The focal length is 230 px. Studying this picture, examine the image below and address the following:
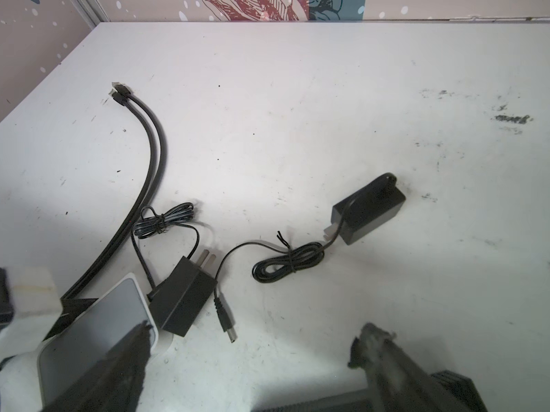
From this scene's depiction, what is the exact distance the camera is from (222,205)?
0.814 ft

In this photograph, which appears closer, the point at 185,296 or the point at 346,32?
the point at 185,296

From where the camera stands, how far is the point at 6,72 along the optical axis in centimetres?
43.9

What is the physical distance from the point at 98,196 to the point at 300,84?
29.8 centimetres

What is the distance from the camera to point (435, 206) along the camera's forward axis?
8.45 inches

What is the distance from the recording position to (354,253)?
207 millimetres

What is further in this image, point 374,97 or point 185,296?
point 374,97

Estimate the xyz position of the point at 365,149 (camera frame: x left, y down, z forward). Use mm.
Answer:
(-93, -55, 251)

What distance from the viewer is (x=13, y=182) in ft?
1.063

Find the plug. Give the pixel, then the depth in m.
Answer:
(228, 325), 0.191 m

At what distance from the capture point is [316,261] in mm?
198

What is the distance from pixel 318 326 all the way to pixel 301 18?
0.450m

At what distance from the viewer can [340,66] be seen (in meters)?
0.311

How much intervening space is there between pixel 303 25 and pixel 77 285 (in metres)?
0.448

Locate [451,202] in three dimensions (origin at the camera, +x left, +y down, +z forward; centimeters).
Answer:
(-15.1, -0.3, 21.5)

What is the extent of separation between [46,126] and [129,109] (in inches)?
7.00

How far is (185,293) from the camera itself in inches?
7.22

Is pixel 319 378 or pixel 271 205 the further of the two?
pixel 271 205
